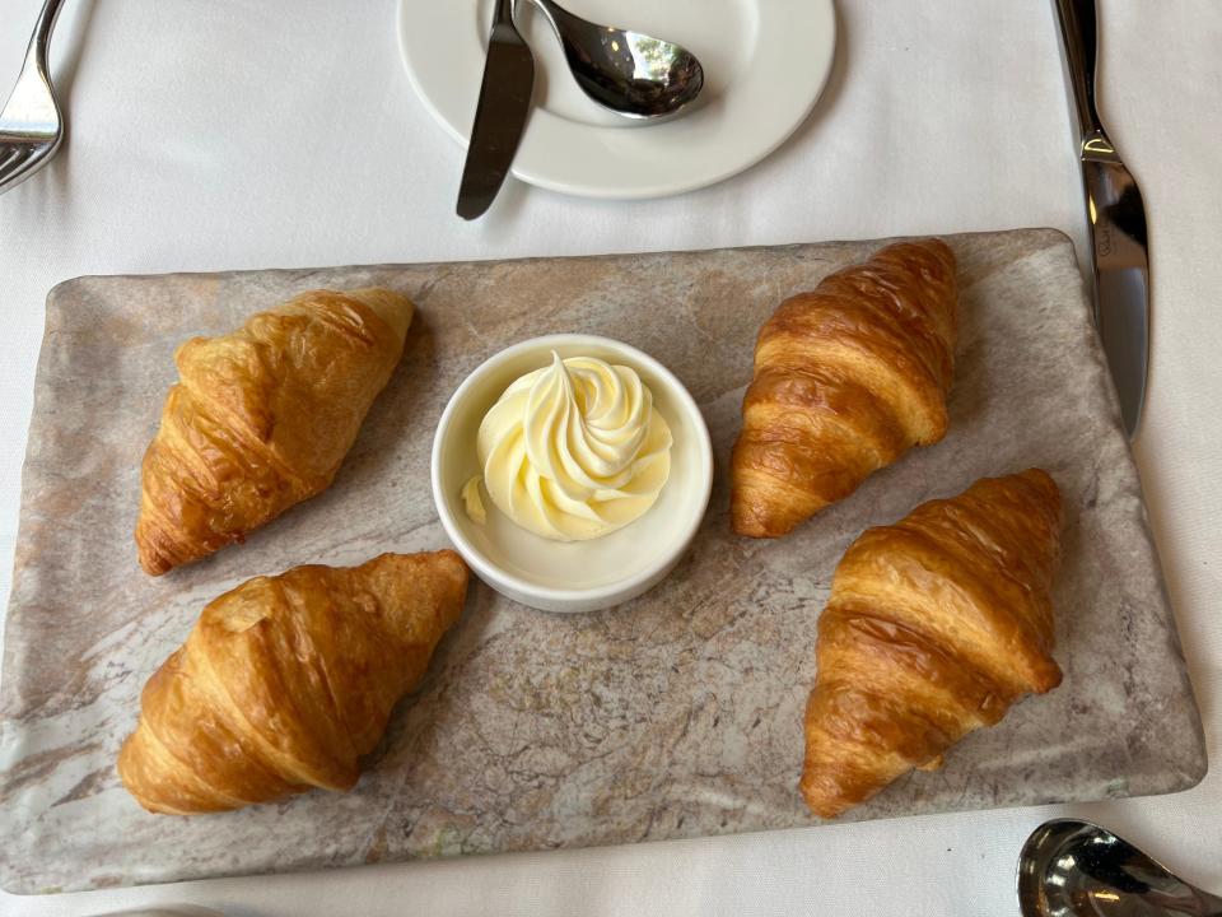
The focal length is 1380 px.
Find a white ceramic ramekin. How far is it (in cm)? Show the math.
Position in the image: (572, 561)
Edges: (434, 446), (694, 530)
Apparent size = √((694 − 434)² + (530 − 446)²) = 273 px
True size ≈ 7.8 cm
Distance = focal length × true size / apparent size = 1380 × 7.8 / 273 = 39.4 cm
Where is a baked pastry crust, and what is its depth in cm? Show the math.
Position in the image: (931, 634)
Edges: (811, 808), (1045, 474)
Apparent size = √((1045 − 811)² + (808 − 474)²) = 408 px
True size ≈ 10.7 cm
Distance = focal length × true size / apparent size = 1380 × 10.7 / 408 = 36.2 cm
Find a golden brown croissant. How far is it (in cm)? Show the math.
Position in the image: (289, 683)
Edges: (129, 790), (465, 566)
Apparent size = √((465 − 129)² + (790 − 566)²) = 404 px
True size ≈ 10.4 cm
Distance = focal length × true size / apparent size = 1380 × 10.4 / 404 = 35.5 cm
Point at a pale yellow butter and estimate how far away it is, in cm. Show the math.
Position in the image: (573, 451)
Edges: (463, 494), (662, 418)
Apparent size = √((662 − 463)² + (494 − 418)²) = 213 px
True size ≈ 6.0 cm
Distance = focal length × true size / apparent size = 1380 × 6.0 / 213 = 38.9 cm
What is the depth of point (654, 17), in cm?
49.2
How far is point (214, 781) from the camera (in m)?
0.350
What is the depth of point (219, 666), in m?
0.349
